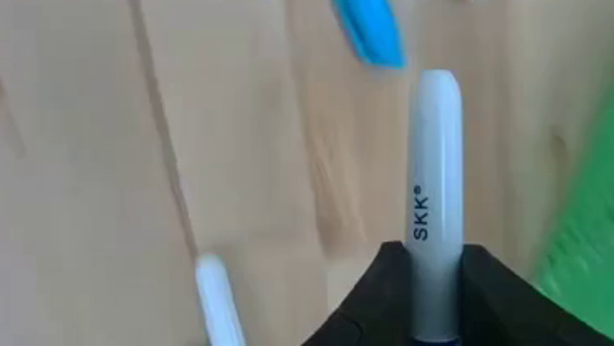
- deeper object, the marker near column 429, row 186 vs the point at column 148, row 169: the point at column 148, row 169
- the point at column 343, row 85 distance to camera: 18.9 centimetres
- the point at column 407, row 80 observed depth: 19.1 centimetres
